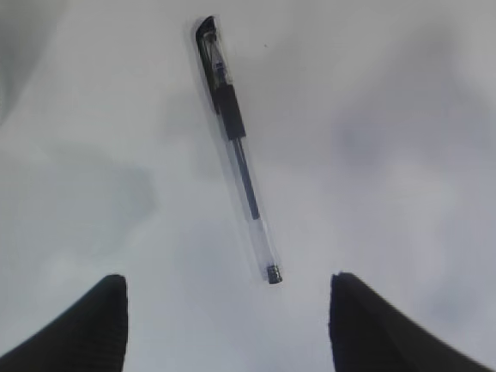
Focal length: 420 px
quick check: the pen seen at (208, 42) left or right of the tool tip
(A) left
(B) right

A

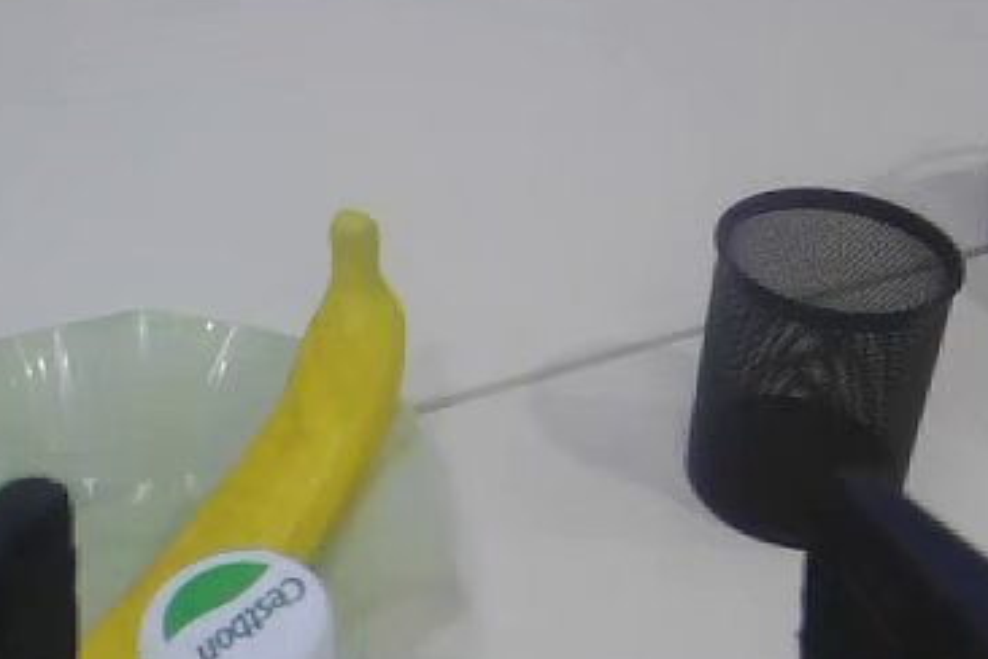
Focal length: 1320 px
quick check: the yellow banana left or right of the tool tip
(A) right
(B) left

B

